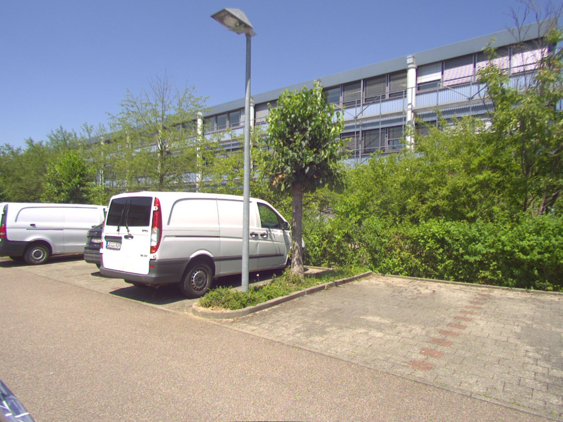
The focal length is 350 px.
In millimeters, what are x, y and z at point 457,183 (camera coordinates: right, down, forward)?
(3959, -604, 7993)

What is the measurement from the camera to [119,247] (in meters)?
5.95

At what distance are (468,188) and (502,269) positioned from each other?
1974 mm

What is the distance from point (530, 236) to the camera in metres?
6.96

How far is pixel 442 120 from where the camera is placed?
333 inches

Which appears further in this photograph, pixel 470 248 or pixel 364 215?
pixel 364 215

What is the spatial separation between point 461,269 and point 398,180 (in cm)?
298

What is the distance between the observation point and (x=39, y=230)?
10567mm

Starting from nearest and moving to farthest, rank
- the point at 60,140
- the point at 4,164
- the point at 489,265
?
1. the point at 489,265
2. the point at 4,164
3. the point at 60,140

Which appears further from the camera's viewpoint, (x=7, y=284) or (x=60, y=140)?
(x=60, y=140)

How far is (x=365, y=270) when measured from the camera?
8661 mm

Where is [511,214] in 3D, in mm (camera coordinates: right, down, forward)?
(4762, 74, 7396)

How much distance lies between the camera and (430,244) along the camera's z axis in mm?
8071

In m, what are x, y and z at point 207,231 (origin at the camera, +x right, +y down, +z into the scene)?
(-1.35, 0.37, 6.41)

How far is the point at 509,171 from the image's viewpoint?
8.88 metres

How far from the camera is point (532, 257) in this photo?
680 centimetres

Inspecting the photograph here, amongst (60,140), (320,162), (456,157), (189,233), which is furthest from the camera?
(60,140)

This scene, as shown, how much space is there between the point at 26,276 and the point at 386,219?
9.21 metres

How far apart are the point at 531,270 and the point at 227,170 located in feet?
34.0

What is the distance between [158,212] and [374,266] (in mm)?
5717

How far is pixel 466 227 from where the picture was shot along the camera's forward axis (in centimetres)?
776

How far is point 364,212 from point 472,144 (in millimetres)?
3324

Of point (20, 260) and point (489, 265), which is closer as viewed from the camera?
point (489, 265)
